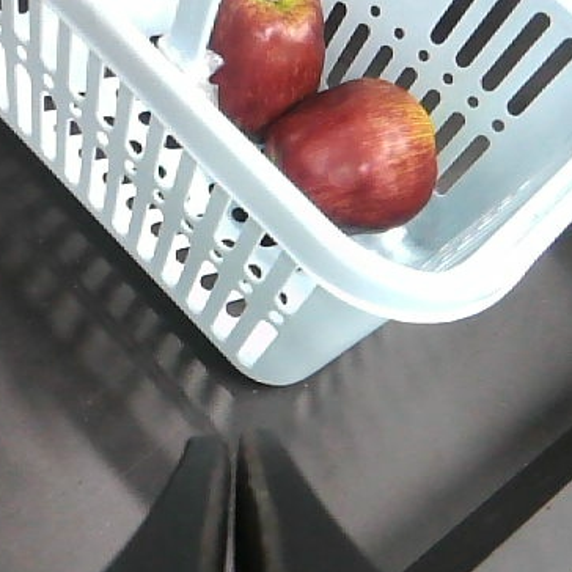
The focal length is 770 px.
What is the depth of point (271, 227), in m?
0.232
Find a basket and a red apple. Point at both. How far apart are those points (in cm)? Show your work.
Basket: at (541, 65), depth ≈ 33.8 cm
Red apple: at (355, 145), depth ≈ 34.2 cm
Offset in the image plane ≈ 8.7 cm
Depth offset = 34.2 − 33.8 = 0.4 cm
Distance = √(offset in the image plane² + depth offset²) = √(8.7² + 0.4²) = 8.7 cm
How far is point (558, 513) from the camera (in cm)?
30.3
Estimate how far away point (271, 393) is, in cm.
35.8
